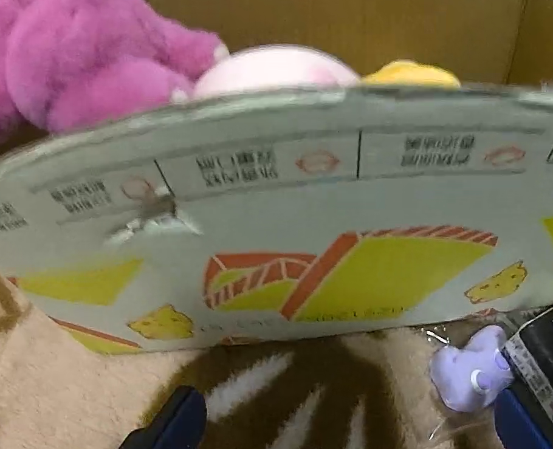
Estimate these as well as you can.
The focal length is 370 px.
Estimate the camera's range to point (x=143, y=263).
4.1 in
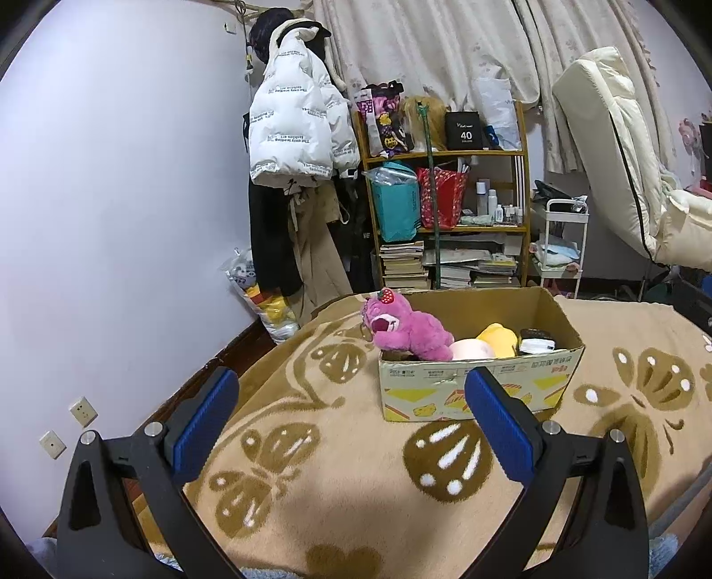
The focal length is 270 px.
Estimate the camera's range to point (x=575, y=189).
39.0 in
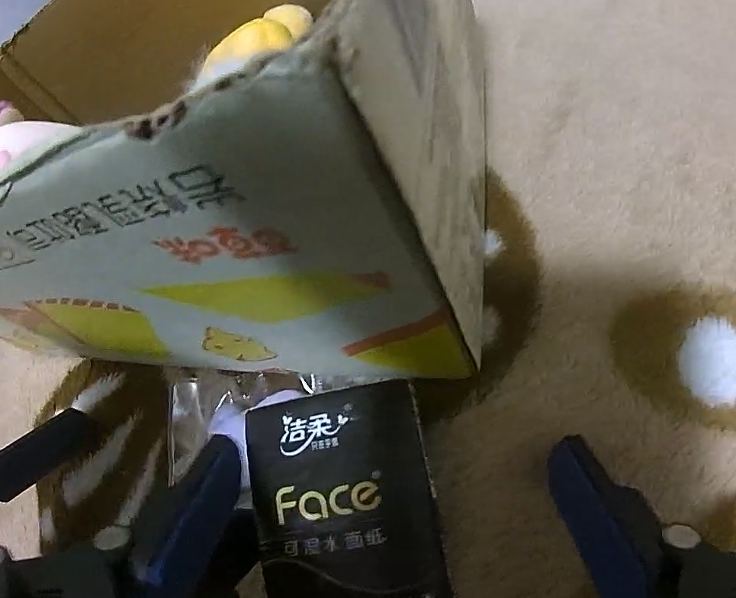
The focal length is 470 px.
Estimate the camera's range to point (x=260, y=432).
4.6 in
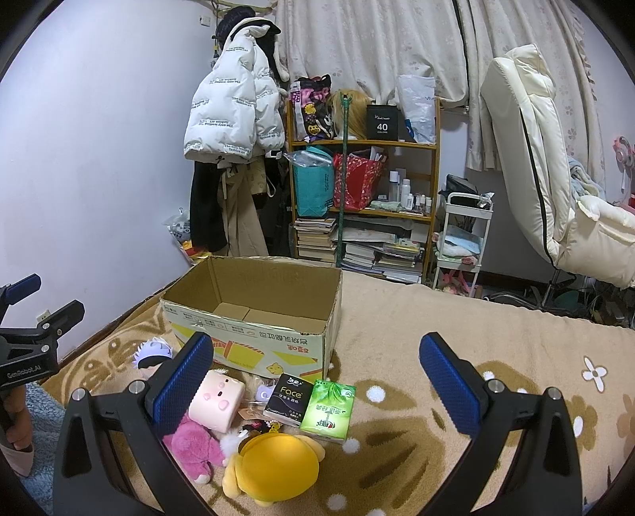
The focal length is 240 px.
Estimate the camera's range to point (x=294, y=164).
41.9 in
